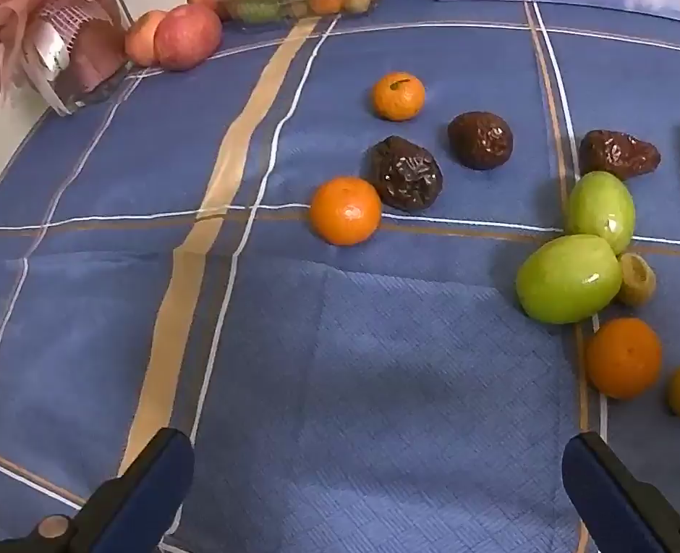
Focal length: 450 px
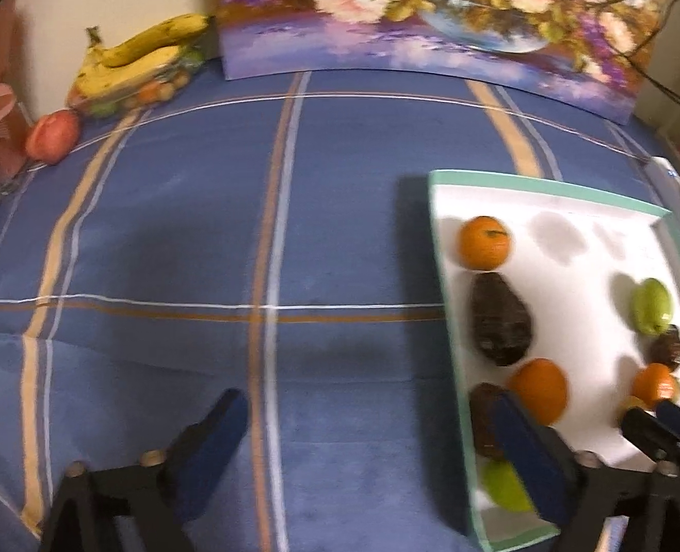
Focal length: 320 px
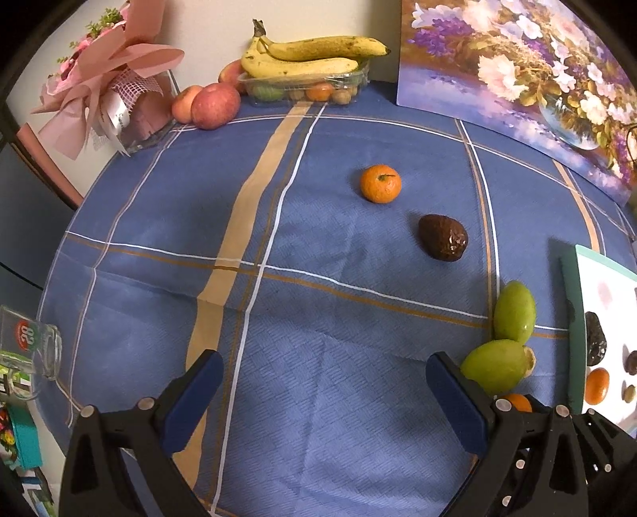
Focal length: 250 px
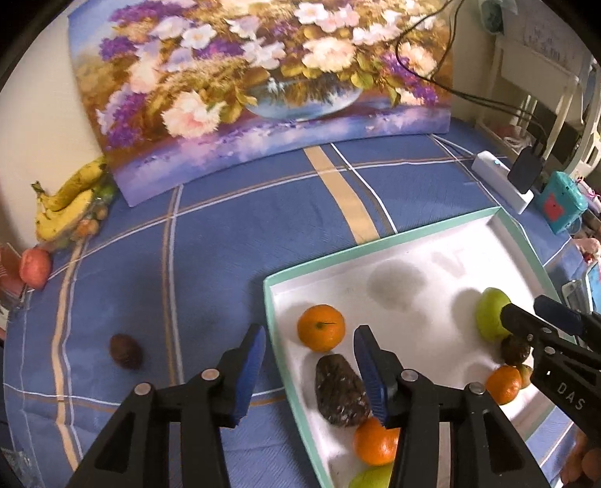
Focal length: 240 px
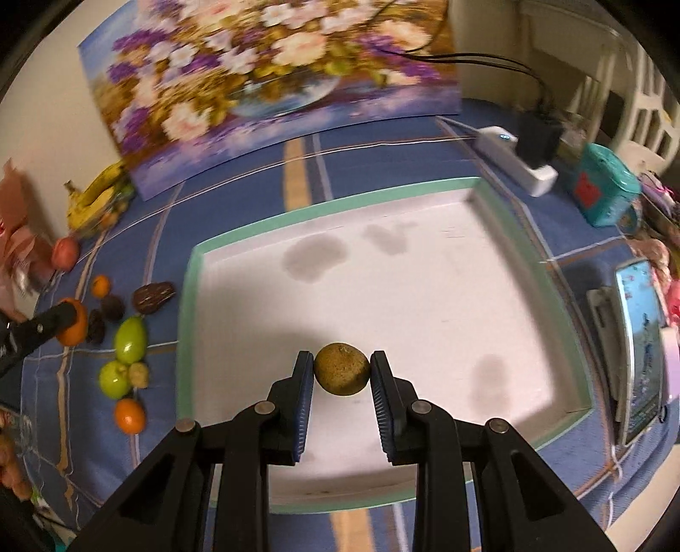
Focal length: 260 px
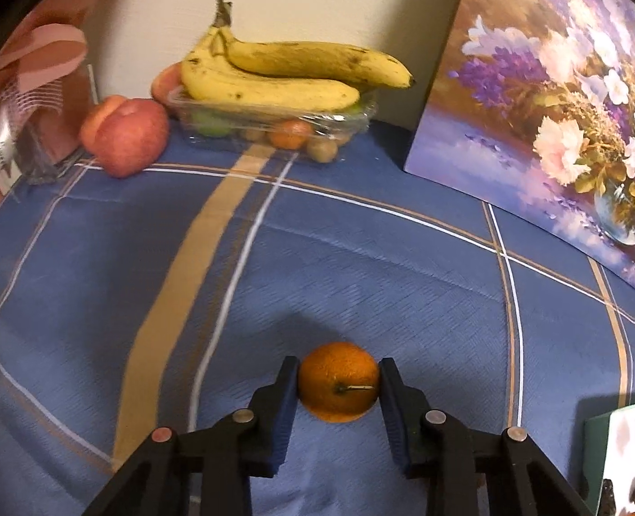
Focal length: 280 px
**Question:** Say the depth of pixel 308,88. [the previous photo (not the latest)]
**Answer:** Looks like 287 millimetres.

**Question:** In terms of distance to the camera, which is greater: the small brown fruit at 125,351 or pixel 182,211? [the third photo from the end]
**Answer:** pixel 182,211

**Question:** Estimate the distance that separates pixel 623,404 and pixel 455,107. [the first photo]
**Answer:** Around 216 millimetres, point to point.

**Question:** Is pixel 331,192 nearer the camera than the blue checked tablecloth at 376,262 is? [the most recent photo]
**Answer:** No.

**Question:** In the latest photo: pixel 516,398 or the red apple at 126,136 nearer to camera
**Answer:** Pixel 516,398 is nearer the lens.

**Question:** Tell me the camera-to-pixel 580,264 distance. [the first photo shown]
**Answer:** I'd estimate 170 millimetres.

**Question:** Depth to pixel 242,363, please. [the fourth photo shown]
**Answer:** About 81 millimetres.

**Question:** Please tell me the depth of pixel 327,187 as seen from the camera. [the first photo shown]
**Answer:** 234 millimetres, roughly.

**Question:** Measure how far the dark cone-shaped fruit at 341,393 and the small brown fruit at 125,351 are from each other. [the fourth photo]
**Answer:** About 190 millimetres.

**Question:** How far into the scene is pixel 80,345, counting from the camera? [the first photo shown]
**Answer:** Close to 258 millimetres.

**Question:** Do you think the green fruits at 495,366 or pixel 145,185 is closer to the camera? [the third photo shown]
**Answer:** The green fruits at 495,366 is nearer the lens.

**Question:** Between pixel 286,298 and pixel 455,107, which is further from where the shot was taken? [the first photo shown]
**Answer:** Looks like pixel 455,107.

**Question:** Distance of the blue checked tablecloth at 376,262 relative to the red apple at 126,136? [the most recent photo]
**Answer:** Just about 228 millimetres.

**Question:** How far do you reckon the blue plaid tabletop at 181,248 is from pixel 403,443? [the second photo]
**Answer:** Approximately 190 millimetres.

